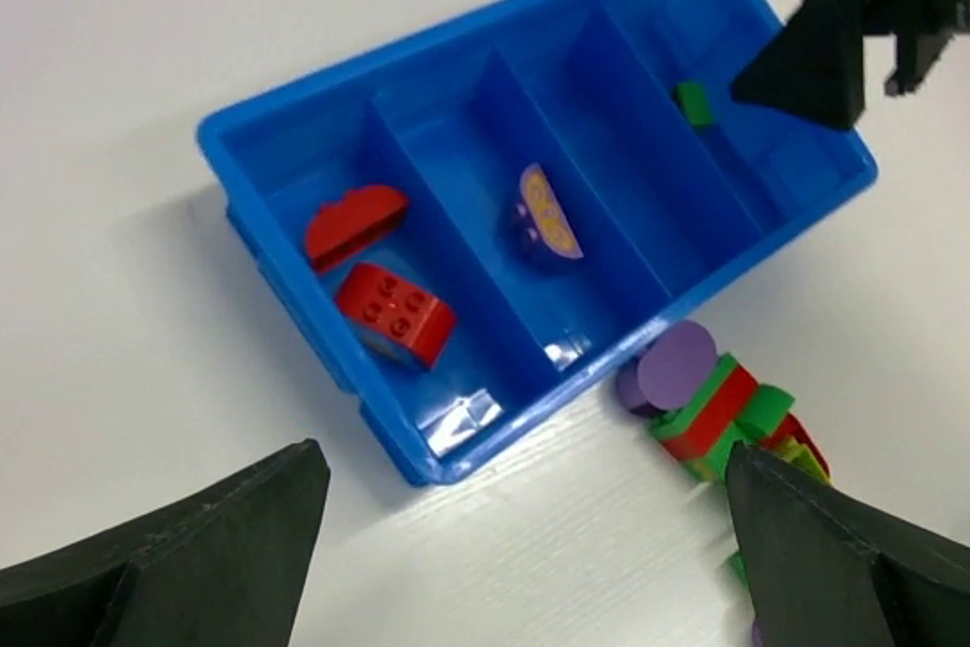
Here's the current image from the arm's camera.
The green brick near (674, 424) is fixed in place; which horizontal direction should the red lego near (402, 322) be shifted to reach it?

Right.

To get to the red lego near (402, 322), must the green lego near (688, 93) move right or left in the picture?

Left.

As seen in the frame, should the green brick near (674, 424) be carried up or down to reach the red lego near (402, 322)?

Up.

